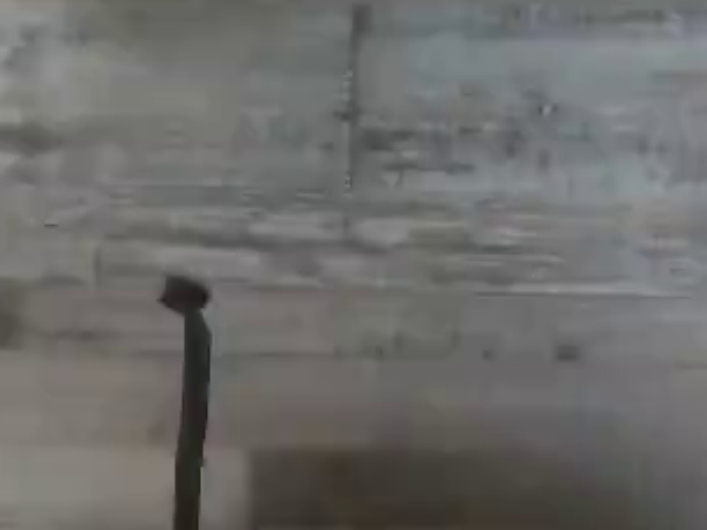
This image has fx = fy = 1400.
Q1. What's the z-distance of the spot at <579, 442> from the camera?
A1. The spot at <579, 442> sits 97.3 cm from the camera.

Q2. distance from camera to the spot at <106, 75>?
A2. From where the picture was taken, the spot at <106, 75> is about 102.2 cm away.

Q3. How far off is the spot at <299, 213> from whoever took this picture?
A3. Relative to the camera, the spot at <299, 213> sits at a depth of 100.2 cm.

